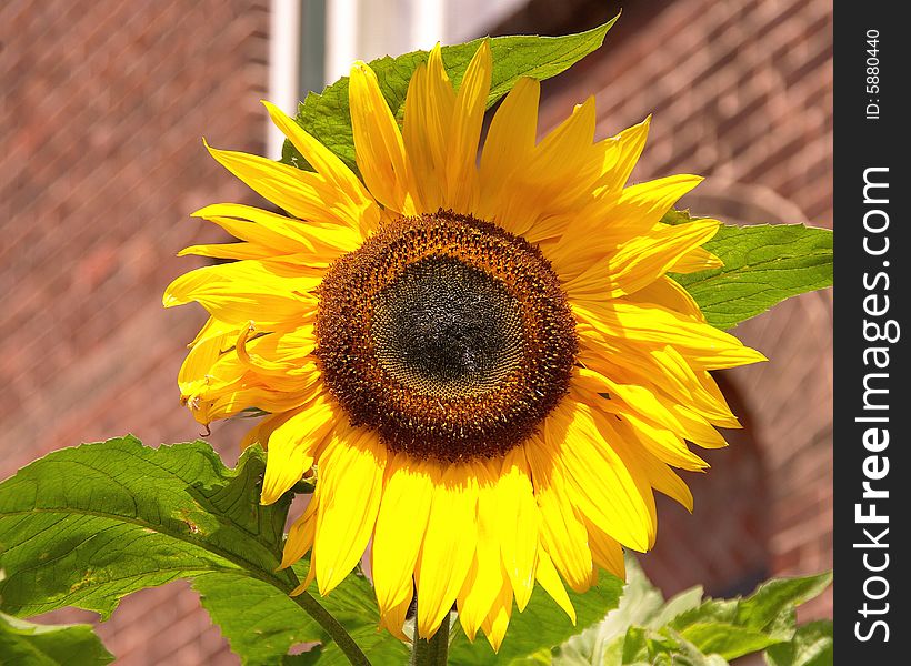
**Before the grasp: does the dark center disc at pixel (446, 337) fit within a 7 cm grip aperture? Yes or no?**
no

**How far apart, point to point, are the green leaf at pixel (454, 59) and the yellow petal at pixel (663, 332), in cm? Use a full sentence.**
distance from the green leaf at pixel (454, 59) to the yellow petal at pixel (663, 332) is roughly 13.0 cm

**teleop here, will the sunflower fit between the pads at 44 cm open? Yes or no?**
yes

**Estimate the camera's range to the sunflower. (Unit: cm) Use a full sentence.**
The distance between the lens and the sunflower is 79.7 cm.

**For this image, determine the depth of the green leaf at pixel (454, 59). (Unit: cm) Use a full sentence.**
The green leaf at pixel (454, 59) sits 77.1 cm from the camera.

